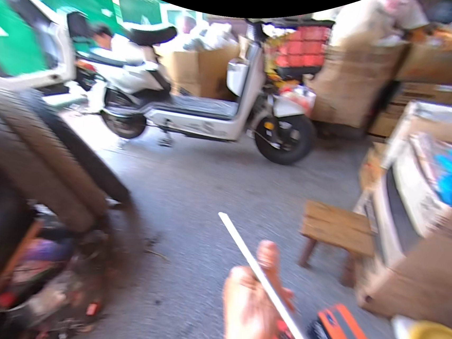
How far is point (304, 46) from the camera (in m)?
0.895
